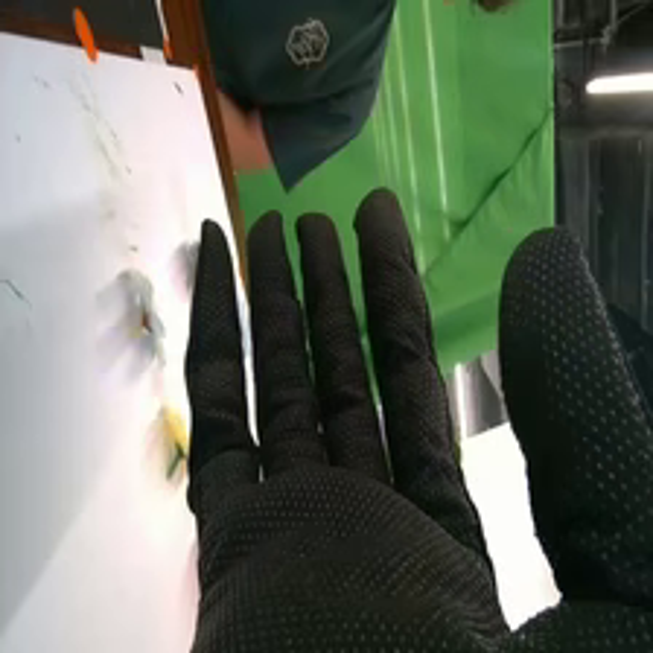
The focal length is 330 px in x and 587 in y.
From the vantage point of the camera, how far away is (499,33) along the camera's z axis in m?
1.300

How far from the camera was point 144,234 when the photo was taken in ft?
0.890

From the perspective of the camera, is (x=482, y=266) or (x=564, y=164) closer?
(x=482, y=266)

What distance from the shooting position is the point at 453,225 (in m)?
1.436

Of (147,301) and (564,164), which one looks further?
(564,164)

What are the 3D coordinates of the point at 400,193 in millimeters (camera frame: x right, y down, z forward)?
(305, -316, 1413)

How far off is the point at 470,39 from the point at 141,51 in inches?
52.73

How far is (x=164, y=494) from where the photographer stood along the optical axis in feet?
0.827

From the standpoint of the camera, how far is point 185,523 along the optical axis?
27.0 cm

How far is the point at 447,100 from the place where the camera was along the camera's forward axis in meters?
1.344

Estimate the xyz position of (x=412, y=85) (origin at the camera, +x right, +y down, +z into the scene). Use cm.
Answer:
(33.7, -54.7, 133.7)

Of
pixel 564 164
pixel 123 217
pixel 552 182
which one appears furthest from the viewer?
pixel 564 164

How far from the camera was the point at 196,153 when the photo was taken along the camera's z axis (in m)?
0.383

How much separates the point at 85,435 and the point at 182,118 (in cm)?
23.8

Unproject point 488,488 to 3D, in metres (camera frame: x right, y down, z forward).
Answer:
(1.463, 0.851, 3.024)

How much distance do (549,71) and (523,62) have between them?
113mm

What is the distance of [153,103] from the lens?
1.021ft

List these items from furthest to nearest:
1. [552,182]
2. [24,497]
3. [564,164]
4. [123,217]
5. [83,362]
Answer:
[564,164], [552,182], [123,217], [83,362], [24,497]

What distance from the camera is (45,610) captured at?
0.523 ft

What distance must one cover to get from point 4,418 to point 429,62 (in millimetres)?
1432

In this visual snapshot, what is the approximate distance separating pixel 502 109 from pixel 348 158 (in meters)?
0.647

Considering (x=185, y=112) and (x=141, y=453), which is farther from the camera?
(x=185, y=112)

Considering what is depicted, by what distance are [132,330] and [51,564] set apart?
102 mm
